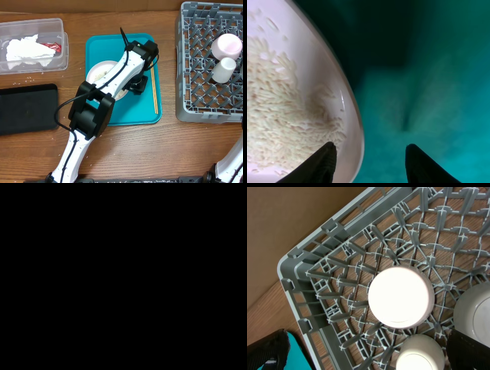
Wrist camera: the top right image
What's the z-distance of pixel x=415, y=132 from the camera? Answer in cm. Format: JSON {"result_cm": 10.8}
What's the z-distance of pixel x=308, y=29 from the camera? Answer in cm. Format: JSON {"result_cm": 7.4}
What's the z-distance of pixel x=465, y=148 from the camera? Answer in cm. Format: JSON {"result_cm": 11.1}
What's the z-distance of pixel x=437, y=100 from the camera? Answer in cm. Format: JSON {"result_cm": 9.3}
What's the z-distance of pixel x=430, y=57 from the camera? Answer in cm. Format: JSON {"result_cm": 8.0}
What's the z-distance of pixel x=370, y=72 from the camera? Answer in cm. Format: JSON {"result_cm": 8.8}
